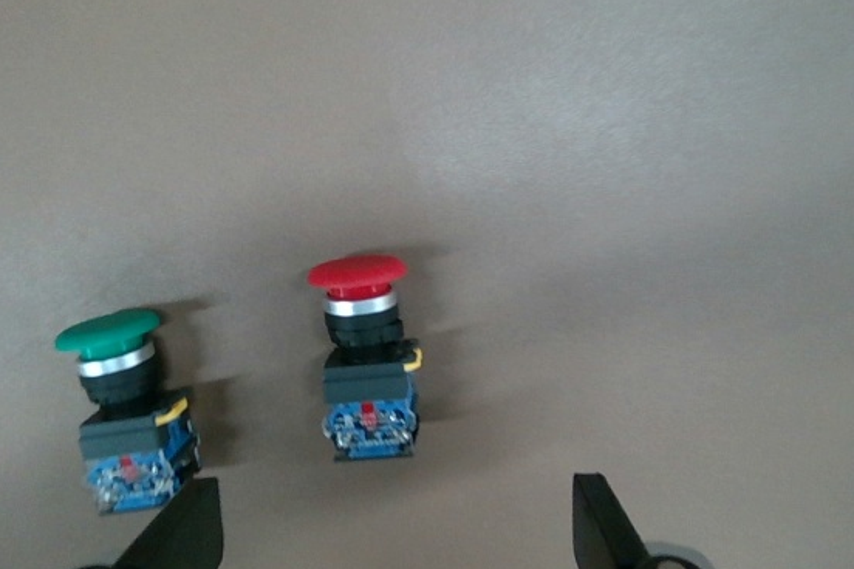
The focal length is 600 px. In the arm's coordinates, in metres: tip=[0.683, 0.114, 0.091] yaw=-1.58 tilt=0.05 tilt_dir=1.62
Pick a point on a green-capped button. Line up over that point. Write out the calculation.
Green-capped button: pixel (122, 405)
Spot straight below the gripper: (418, 387)
Offset right in the image: about -0.120 m
Offset up in the image: about -0.004 m
Image right, in the arm's axes = (cos(yaw), sin(yaw)) = (cos(-1.58), sin(-1.58)) = (-0.009, -1.000)
Image up, in the arm's axes = (-sin(yaw), cos(yaw)) = (1.000, -0.009)
Move = offset right * image right + offset up * image up = -0.120 * (-0.009, -1.000) + (-0.004) * (1.000, -0.009) = (-0.003, 0.120) m
New position = tip + move = (0.683, 0.114) + (-0.003, 0.120) = (0.680, 0.234) m
Length of the move = sqrt((-0.003)^2 + 0.120^2) = 0.120 m
Lined up before moving (within 0.02 m)? 0.120 >= 0.02, so no
